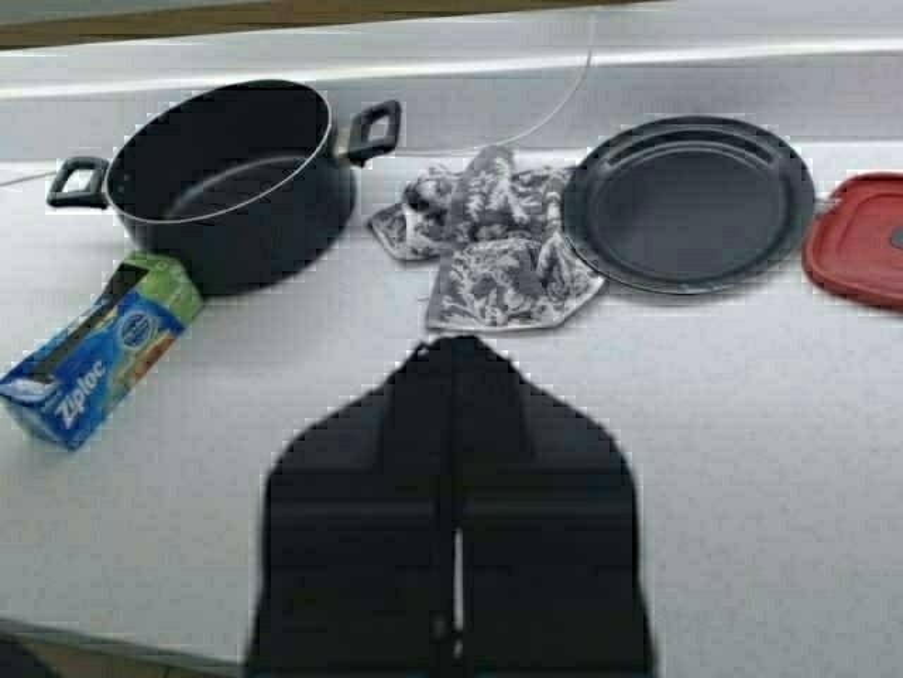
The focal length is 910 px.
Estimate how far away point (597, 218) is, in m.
0.825
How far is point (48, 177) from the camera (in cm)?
109.2
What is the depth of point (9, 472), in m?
0.764
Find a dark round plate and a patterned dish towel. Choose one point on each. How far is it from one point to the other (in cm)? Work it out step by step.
Dark round plate: at (685, 205), depth ≈ 81.5 cm
Patterned dish towel: at (512, 274), depth ≈ 78.2 cm
Offset in the image plane ≈ 16.8 cm
Depth offset = 81.5 - 78.2 = 3.3 cm
Total distance = sqrt(offset in the image plane^2 + depth offset^2) = sqrt(16.8^2 + 3.3^2) = 17.1 cm
